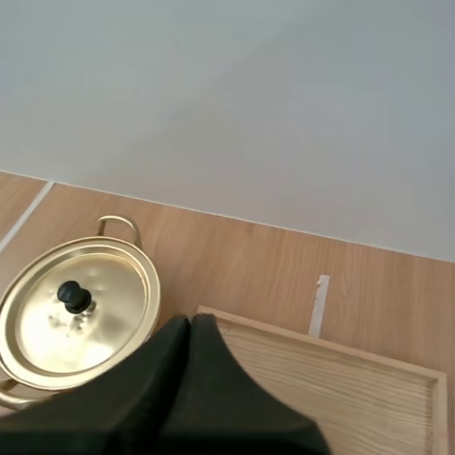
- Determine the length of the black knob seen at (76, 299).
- about 3.4 cm
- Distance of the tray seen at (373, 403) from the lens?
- about 35.8 cm
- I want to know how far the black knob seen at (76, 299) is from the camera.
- about 35.4 cm
